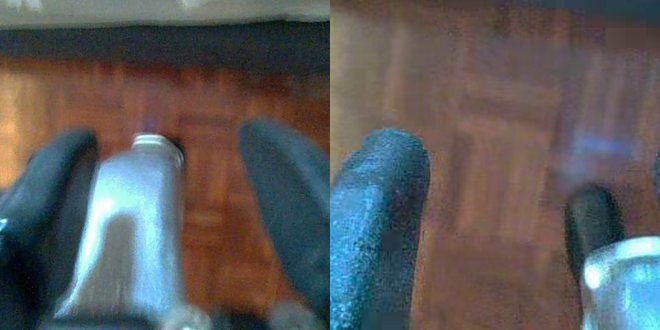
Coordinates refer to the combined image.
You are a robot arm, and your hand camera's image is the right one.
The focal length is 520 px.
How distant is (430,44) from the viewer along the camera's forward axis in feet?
2.206

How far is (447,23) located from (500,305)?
382 millimetres

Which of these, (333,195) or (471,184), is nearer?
(333,195)

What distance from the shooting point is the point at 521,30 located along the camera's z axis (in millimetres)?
659

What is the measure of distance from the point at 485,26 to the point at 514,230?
27.4 cm

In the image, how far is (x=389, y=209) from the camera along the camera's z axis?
0.237ft

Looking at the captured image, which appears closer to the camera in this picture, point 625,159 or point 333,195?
point 333,195

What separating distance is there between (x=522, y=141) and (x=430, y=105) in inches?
5.19

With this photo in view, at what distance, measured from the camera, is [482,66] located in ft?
2.193

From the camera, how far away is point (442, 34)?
0.670 m

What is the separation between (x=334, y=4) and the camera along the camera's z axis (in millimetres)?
685

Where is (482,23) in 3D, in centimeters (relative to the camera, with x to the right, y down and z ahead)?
(-1.7, -18.9, 66.4)

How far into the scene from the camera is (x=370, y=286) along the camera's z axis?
0.062 m

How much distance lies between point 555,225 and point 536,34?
0.825 feet

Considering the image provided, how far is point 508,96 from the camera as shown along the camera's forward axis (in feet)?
2.187

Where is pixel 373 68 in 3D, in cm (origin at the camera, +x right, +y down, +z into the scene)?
(-16.5, -13.1, 68.4)

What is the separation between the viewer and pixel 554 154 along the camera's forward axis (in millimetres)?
664

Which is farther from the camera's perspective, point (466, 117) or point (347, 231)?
point (466, 117)

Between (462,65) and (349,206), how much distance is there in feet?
2.025

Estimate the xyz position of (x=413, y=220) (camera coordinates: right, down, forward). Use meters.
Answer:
(-0.014, 0.009, 0.086)

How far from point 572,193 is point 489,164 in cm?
11.7
